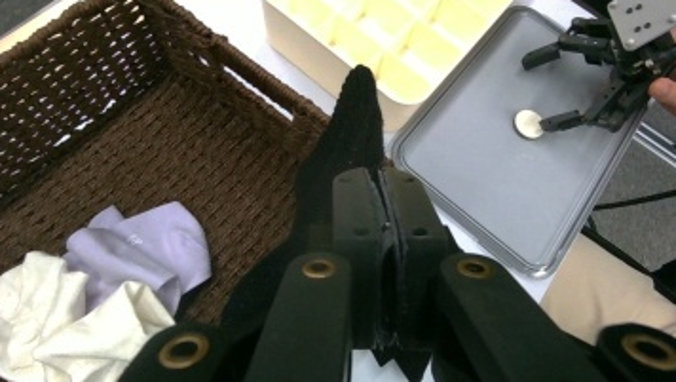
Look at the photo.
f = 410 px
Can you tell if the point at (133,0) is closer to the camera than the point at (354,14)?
yes
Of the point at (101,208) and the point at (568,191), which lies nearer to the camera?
Looks like the point at (101,208).
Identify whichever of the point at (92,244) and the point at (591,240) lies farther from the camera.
I think the point at (591,240).
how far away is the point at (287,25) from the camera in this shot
That's 390 mm.
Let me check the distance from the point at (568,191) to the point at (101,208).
Looks like 464 mm.
